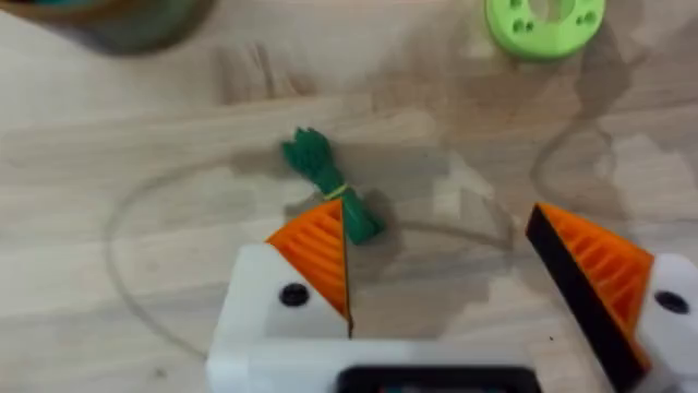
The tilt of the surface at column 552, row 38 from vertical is 90 degrees.
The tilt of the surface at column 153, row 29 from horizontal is 83 degrees.
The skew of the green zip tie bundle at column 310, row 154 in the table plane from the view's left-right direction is 51 degrees.
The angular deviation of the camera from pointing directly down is 5 degrees.
